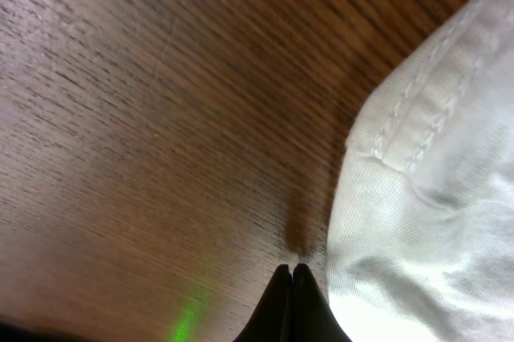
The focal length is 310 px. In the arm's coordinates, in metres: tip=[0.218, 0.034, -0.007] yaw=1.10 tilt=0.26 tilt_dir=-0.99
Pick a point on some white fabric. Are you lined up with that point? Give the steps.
White fabric: at (463, 253)
Spot straight below the gripper: (295, 262)
Error right in the image ≈ 0.046 m
Error up in the image ≈ 0.016 m
Image right, in the arm's axes = (cos(yaw), sin(yaw)) = (cos(1.10), sin(1.10)) = (0.454, 0.891)
Image up, in the arm's axes = (-sin(yaw), cos(yaw)) = (-0.891, 0.454)
Move = error right × image right + error up × image up = 0.046 × (0.454, 0.891) + 0.016 × (-0.891, 0.454) = (0.007, 0.048) m
New position = tip + move = (0.218, 0.034) + (0.007, 0.048) = (0.225, 0.082) m
Distance to move = √(0.007² + 0.048²) = 0.049 m
Lined up (within 0.02 m)? 0.049 ≥ 0.02, so no
